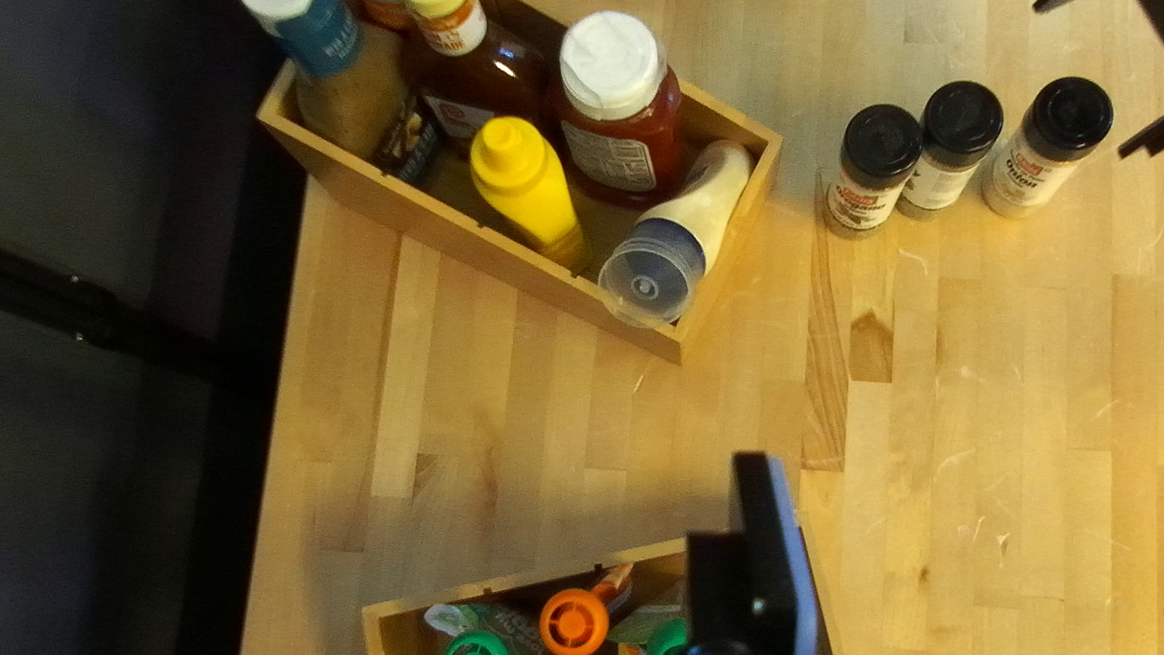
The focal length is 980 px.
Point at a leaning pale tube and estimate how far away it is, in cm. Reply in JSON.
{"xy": [707, 198], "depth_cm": 56.8}
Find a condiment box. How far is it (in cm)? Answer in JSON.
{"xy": [395, 207], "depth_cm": 60.7}
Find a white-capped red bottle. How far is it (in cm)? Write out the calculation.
Location: (621, 114)
Endpoints: (557, 109), (679, 109)
Size in pixels = 679 − 557 = 122 px
Actual size ≈ 6.8 cm
Distance = focal length × actual size ÷ size in pixels = 980 × 6.8 ÷ 122 = 54.6 cm
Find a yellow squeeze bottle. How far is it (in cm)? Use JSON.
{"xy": [523, 179], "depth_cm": 52.3}
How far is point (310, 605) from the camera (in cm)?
63.7
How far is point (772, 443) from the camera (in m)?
0.64
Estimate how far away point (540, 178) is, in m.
0.53
